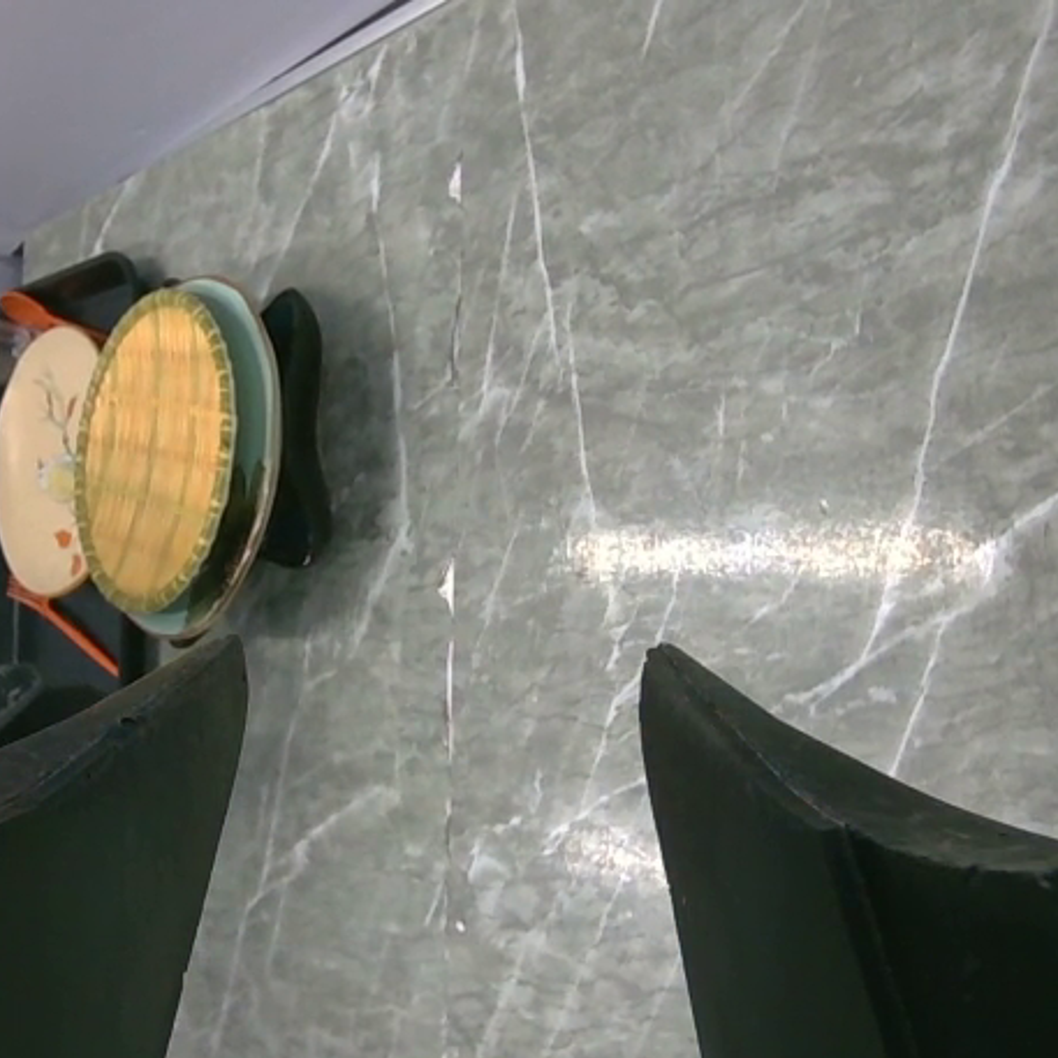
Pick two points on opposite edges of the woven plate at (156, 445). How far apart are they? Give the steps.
Actual size ≈ 17.4 cm
Edge pixels: (140, 609), (169, 290)
Apparent size = √((169 - 140)² + (609 - 290)²) = 320 px
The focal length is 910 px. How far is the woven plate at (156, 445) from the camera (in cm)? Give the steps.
Depth = focal length × actual size / apparent size = 910 × 17.4 / 320 = 49.5 cm
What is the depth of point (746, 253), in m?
0.344
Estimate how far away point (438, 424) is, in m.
0.447
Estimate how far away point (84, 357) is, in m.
0.645
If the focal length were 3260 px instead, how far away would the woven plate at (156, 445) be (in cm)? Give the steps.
Depth = focal length × actual size / apparent size = 3260 × 17.4 / 320 = 177.3 cm
